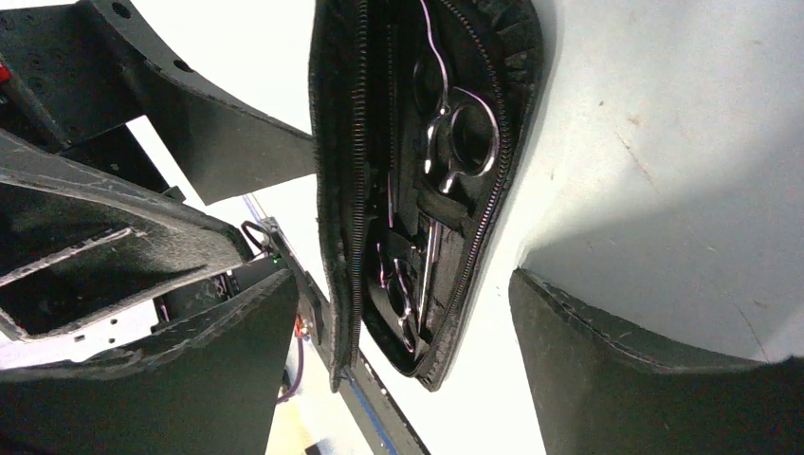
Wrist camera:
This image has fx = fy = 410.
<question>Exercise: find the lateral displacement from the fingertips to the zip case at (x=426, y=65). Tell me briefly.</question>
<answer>From here, 0.3in right.</answer>
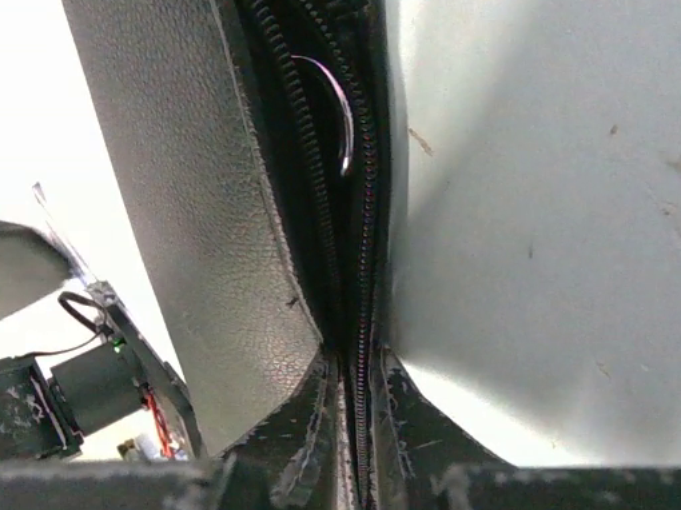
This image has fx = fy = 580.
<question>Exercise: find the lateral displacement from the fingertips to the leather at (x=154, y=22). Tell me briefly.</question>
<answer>From here, 1.8in left.</answer>
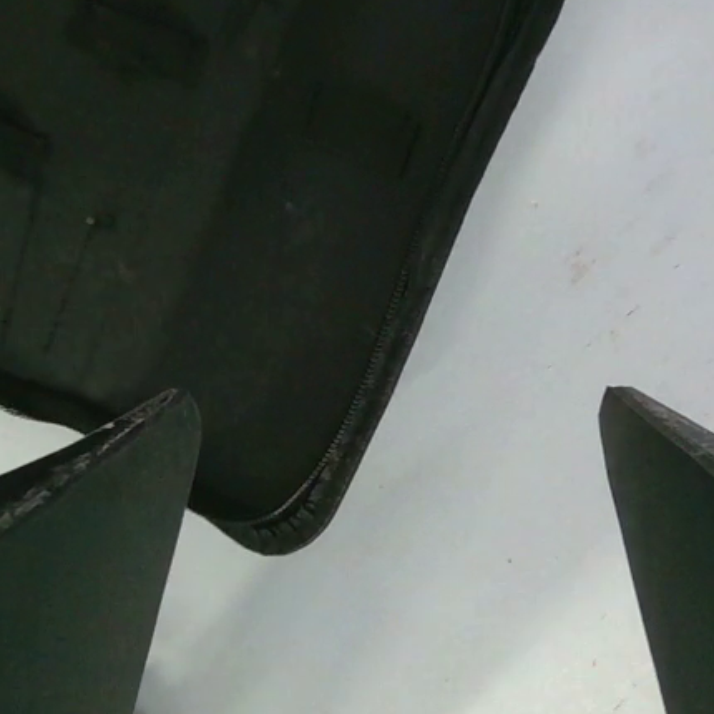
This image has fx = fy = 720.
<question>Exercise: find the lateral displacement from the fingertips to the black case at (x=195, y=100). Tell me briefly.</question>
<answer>From here, 2.6in left.</answer>
